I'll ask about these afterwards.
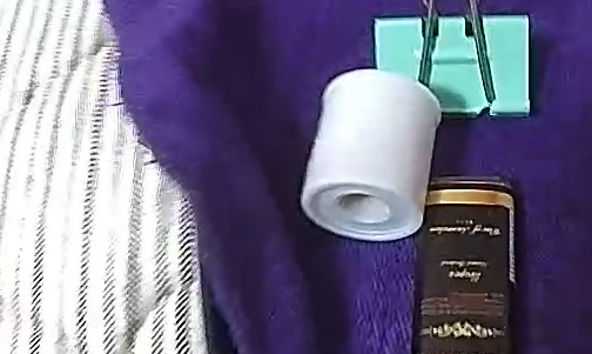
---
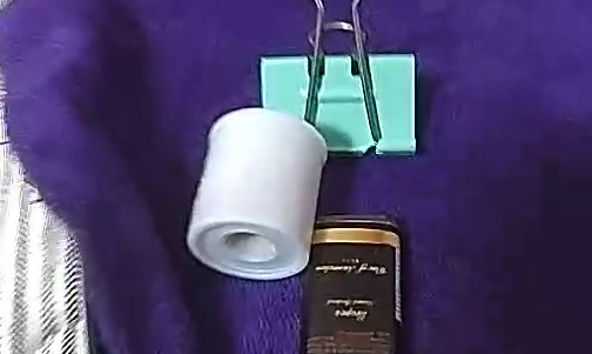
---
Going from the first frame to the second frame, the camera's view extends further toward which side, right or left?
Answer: Right.
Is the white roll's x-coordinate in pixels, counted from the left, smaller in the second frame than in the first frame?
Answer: Yes.
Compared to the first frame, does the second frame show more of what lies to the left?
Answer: No.
